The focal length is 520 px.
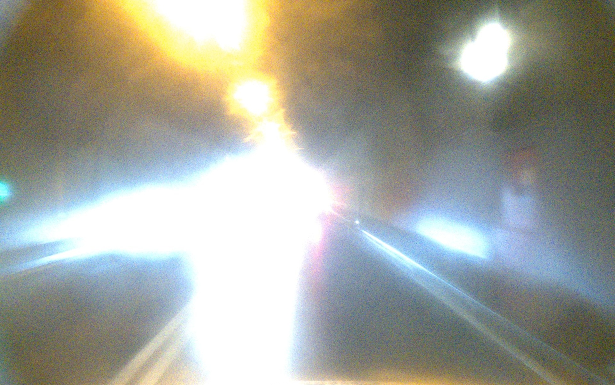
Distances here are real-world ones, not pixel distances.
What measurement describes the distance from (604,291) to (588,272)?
46 centimetres

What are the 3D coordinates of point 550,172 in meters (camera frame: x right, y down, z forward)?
(3.72, -0.25, 8.10)

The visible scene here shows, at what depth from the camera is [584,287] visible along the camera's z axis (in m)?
6.73

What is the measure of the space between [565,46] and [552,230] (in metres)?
2.60

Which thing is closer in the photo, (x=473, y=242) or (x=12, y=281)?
(x=12, y=281)

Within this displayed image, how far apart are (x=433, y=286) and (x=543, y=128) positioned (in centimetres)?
300

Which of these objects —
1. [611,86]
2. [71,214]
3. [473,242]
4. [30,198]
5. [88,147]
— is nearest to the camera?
[611,86]

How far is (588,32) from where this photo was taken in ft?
22.0

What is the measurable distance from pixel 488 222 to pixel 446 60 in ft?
12.5

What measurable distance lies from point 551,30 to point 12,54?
10.5 m

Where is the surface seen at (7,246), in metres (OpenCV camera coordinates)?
(-6.63, 1.18, 11.27)

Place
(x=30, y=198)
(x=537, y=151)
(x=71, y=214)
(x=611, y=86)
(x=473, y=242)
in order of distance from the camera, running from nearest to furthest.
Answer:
(x=611, y=86)
(x=537, y=151)
(x=473, y=242)
(x=30, y=198)
(x=71, y=214)

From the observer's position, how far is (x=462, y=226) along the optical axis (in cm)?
1221

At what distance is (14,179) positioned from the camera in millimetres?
12011

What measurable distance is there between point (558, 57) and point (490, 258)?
3.93m

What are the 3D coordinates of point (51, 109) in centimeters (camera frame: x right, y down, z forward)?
(-663, -192, 1311)

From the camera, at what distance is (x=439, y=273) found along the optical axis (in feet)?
30.3

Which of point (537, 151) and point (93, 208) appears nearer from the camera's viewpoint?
point (537, 151)

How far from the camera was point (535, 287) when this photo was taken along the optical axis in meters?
7.49

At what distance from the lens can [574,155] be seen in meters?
7.37

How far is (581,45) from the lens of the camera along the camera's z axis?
686 cm

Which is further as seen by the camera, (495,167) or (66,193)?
(66,193)

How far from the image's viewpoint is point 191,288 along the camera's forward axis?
6.79 meters
